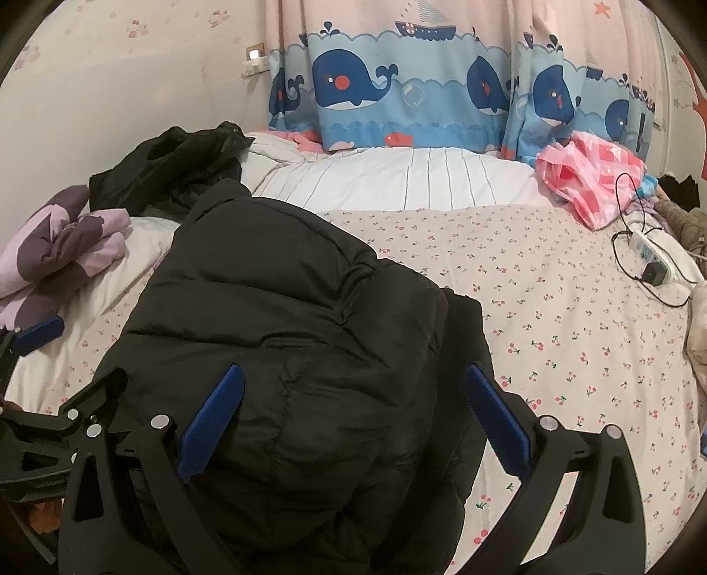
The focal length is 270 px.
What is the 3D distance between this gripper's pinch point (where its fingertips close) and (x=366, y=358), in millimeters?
7

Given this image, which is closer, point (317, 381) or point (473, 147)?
point (317, 381)

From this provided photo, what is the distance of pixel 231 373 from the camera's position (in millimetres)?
99

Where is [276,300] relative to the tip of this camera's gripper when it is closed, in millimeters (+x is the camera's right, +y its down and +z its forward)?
(-46, -28, 27)

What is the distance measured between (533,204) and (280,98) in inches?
38.36

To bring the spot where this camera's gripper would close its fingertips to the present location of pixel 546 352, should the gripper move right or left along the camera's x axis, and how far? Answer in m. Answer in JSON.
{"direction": "right", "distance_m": 0.225}

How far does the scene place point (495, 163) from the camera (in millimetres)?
658

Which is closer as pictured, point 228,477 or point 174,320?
point 228,477

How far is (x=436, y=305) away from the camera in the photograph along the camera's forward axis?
6.49 inches

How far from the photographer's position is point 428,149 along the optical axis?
800 millimetres

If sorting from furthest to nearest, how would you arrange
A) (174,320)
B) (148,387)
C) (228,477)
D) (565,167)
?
(565,167) → (174,320) → (148,387) → (228,477)

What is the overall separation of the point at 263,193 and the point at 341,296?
0.655 metres

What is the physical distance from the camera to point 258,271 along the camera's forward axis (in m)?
0.163

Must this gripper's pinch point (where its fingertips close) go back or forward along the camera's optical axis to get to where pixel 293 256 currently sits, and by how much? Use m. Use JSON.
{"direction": "forward", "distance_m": 0.038}

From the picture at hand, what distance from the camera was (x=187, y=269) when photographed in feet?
0.548

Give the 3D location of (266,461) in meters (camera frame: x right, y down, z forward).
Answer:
(-0.037, 0.077, 0.096)

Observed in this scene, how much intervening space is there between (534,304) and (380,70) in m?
0.883

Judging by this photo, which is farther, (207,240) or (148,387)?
(207,240)

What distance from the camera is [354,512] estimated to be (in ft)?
0.331

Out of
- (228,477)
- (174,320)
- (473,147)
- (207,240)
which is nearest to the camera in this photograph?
(228,477)

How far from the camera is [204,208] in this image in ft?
0.803

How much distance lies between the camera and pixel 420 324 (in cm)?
14.8

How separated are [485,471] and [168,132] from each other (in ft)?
3.429

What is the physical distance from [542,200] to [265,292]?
0.705 meters

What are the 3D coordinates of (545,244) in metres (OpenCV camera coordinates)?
(0.369, -0.078, 0.411)

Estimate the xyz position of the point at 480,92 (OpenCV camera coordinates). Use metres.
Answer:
(0.459, -0.687, 0.692)

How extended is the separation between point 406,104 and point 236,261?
906 millimetres
